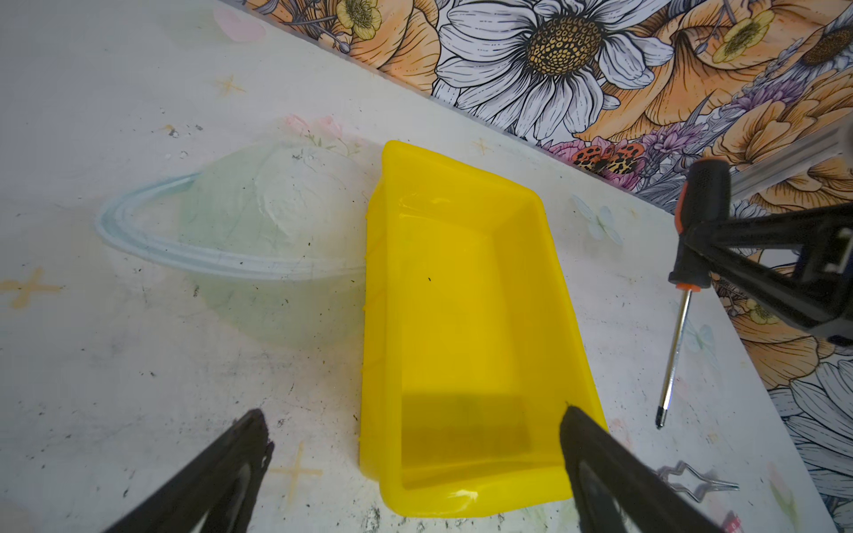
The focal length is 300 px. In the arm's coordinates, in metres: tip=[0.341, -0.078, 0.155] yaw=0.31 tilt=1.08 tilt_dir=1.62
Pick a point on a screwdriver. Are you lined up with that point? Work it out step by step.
Screwdriver: at (706, 193)
Spot straight below the gripper: (323, 445)
Offset right in the image: about 0.224 m
Offset up in the image: about 0.147 m
Image right, in the arm's axes = (cos(yaw), sin(yaw)) = (cos(0.31), sin(0.31)) = (0.952, 0.305)
Image up, in the arm's axes = (-sin(yaw), cos(yaw)) = (-0.305, 0.952)
Move = offset right * image right + offset up * image up = 0.224 * (0.952, 0.305) + 0.147 * (-0.305, 0.952) = (0.168, 0.208) m
Goal = tip + move = (0.341, -0.078) + (0.168, 0.208) = (0.509, 0.130) m
Length of the move = sqrt(0.168^2 + 0.208^2) = 0.267 m
Lined up (within 0.02 m)? 0.267 >= 0.02, so no
